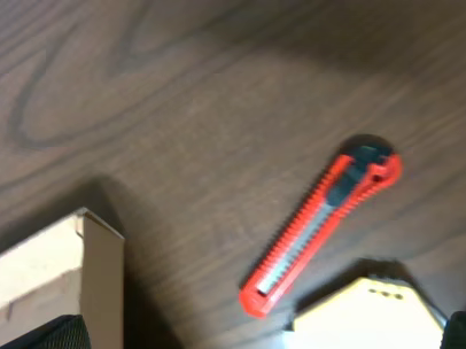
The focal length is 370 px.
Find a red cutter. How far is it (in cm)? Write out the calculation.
Position in the image: (364, 171)
Edge pixels: (240, 299), (388, 147)
Size in the image = sqrt((388 - 240)^2 + (299 - 147)^2) = 212 px
True size ≈ 14.5 cm
Distance = focal length * true size / size in the image = 370 * 14.5 / 212 = 25.3 cm
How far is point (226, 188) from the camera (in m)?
0.27
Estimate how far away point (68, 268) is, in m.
0.28
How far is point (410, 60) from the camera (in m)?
0.24
